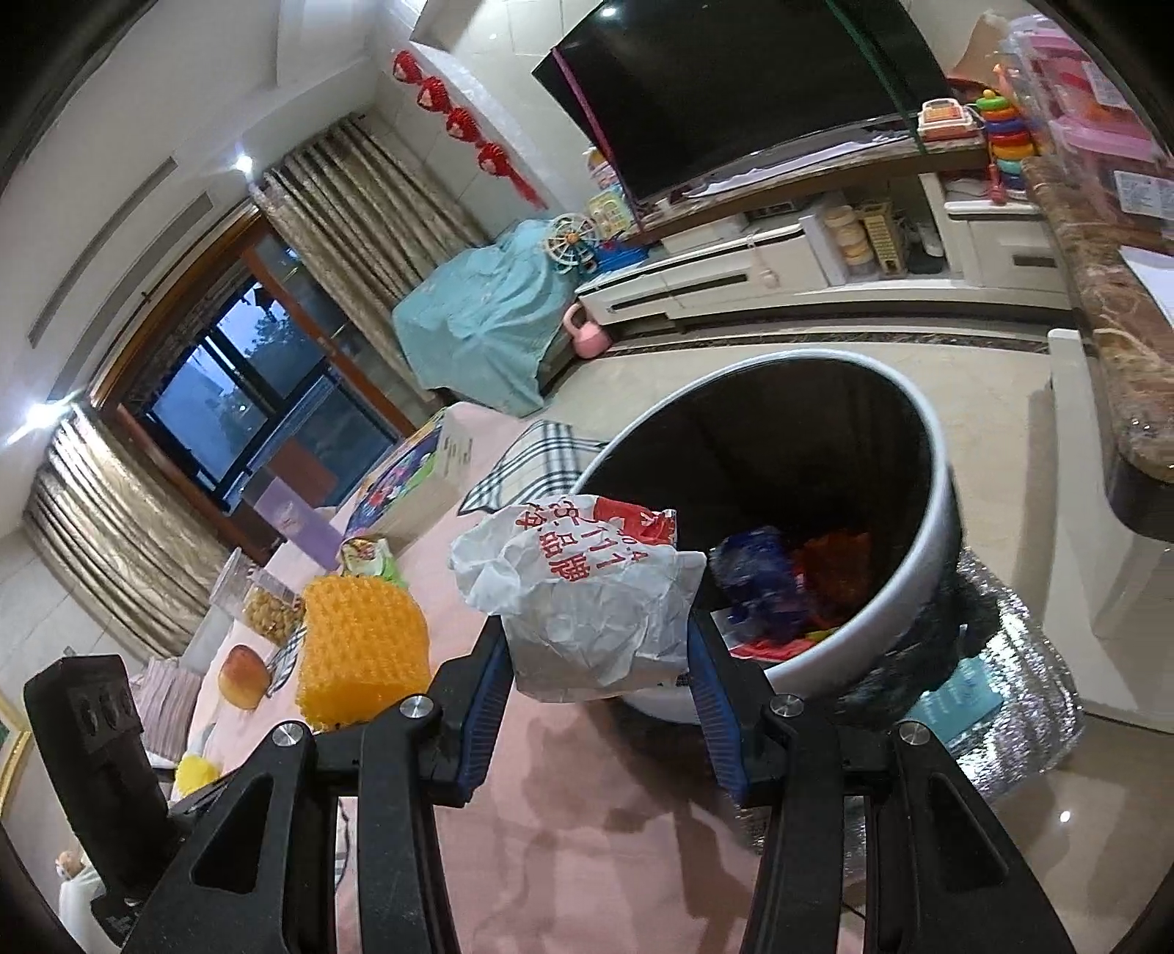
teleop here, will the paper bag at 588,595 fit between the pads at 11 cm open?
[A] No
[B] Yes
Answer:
B
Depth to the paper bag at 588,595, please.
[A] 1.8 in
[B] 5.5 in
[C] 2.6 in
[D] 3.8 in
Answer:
D
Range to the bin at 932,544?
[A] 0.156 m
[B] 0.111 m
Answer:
B
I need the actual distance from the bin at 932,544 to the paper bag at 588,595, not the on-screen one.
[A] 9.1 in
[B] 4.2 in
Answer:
B
